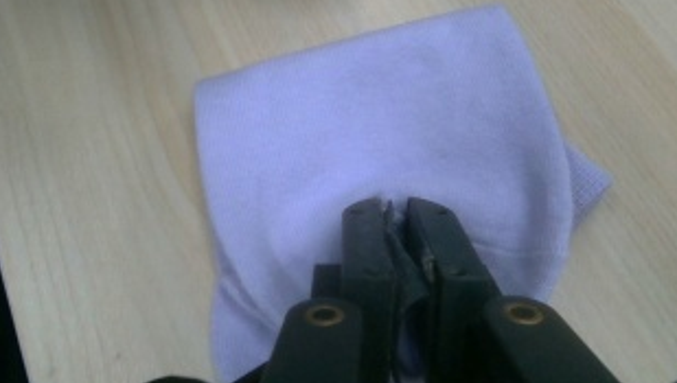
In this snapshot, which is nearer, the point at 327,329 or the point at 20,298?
the point at 327,329

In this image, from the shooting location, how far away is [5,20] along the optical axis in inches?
5.85

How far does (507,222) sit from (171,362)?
84 mm

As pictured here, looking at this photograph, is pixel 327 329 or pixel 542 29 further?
pixel 542 29

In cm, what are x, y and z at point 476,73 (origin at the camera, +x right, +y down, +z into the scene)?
(3.0, -2.6, 10.3)

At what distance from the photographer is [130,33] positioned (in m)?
0.146

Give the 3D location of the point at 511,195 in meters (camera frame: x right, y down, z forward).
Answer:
(0.035, 0.001, 0.095)

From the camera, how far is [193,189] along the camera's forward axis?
0.423 feet

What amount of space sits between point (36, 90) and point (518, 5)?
14.6cm

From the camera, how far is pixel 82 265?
0.122 metres

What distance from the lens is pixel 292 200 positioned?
102 millimetres

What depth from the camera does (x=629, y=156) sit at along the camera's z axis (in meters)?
0.128

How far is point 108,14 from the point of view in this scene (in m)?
0.149

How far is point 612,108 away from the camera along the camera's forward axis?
0.133 meters

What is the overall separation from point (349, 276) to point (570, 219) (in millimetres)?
50

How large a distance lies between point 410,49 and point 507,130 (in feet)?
0.093

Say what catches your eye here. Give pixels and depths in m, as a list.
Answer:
- lilac cloth (380, 130): 0.105 m

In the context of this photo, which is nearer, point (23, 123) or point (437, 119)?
point (437, 119)
